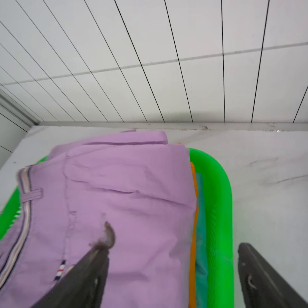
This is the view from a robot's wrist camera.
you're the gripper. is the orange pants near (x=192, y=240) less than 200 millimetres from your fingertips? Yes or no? Yes
